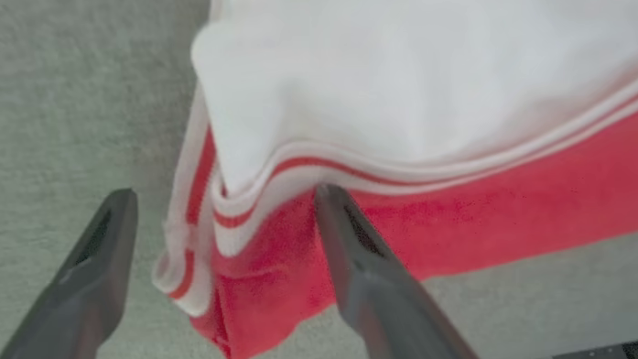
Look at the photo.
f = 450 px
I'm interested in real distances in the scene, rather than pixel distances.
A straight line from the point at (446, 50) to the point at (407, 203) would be 4.1 centimeters long.
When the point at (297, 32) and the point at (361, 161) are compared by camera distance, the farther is the point at (361, 161).
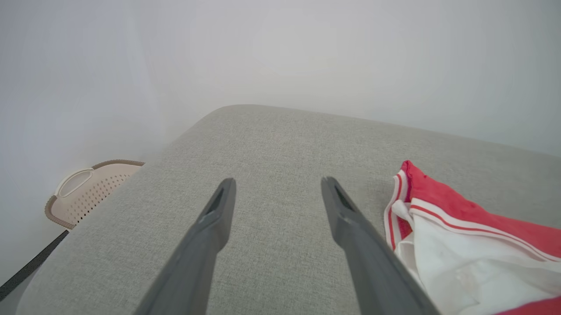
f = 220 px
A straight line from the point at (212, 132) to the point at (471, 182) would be 41.7 centimeters long.
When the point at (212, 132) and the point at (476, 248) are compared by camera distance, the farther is the point at (212, 132).
